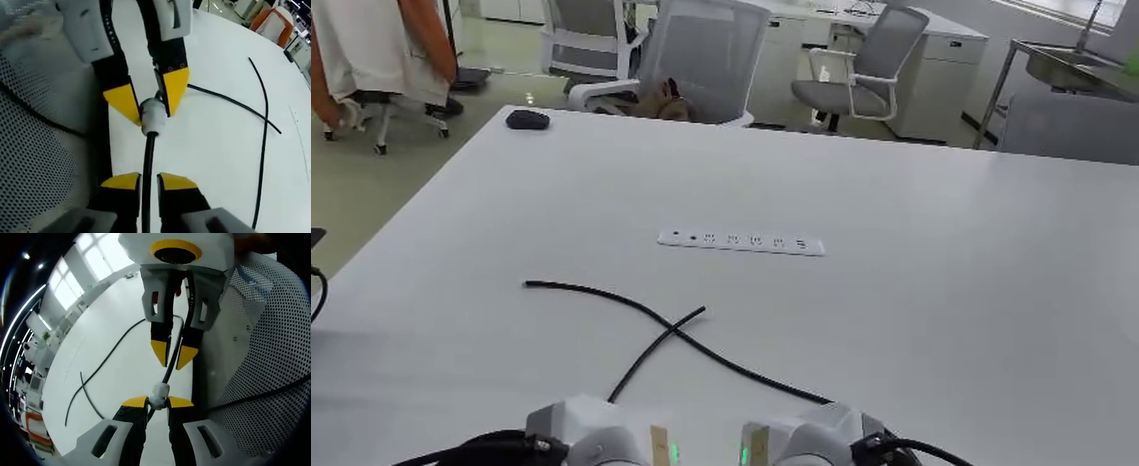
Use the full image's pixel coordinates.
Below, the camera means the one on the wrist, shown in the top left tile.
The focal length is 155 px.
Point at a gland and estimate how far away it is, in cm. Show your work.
Position in the image: (153, 116)
Edge pixels: (141, 116), (166, 116)
Size in pixels = 166 - 141 = 25 px
Physical size ~ 2.0 cm
Depth = focal length * physical size / size in pixels = 155 * 2.0 / 25 = 12.4 cm
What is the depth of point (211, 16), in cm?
51.5
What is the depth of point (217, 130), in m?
0.25
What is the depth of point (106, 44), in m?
0.09
